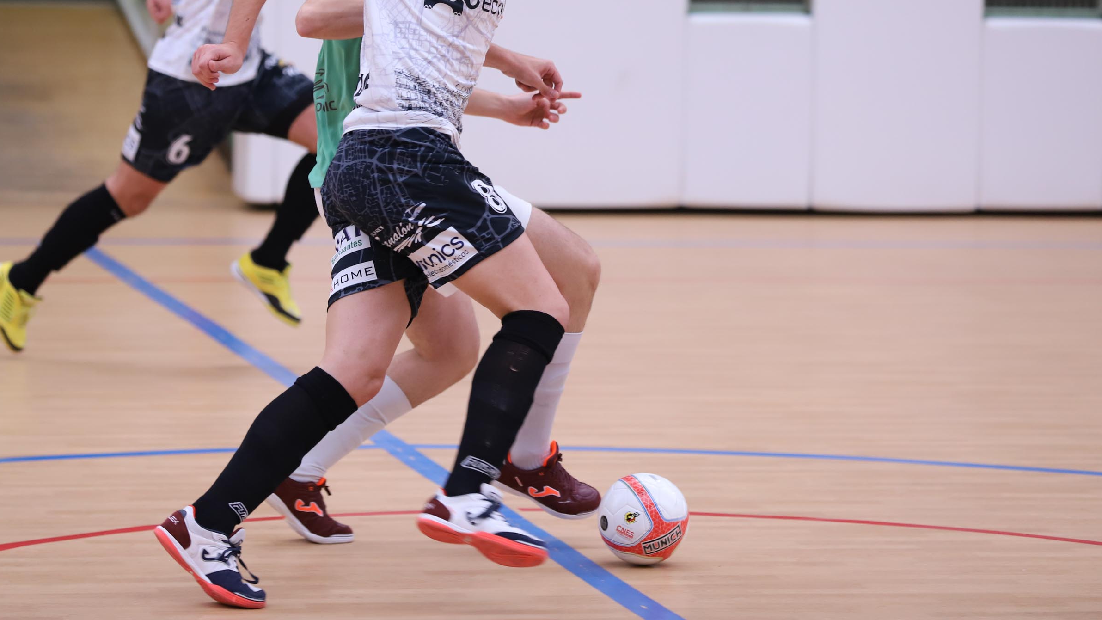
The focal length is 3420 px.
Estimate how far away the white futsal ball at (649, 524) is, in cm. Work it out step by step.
Opposite edges: (643, 473), (643, 565)
True span ≈ 19.4 cm
Apparent span = 565 - 473 = 92 px
Depth = focal length * true span / apparent span = 3420 * 19.4 / 92 = 721.2 cm
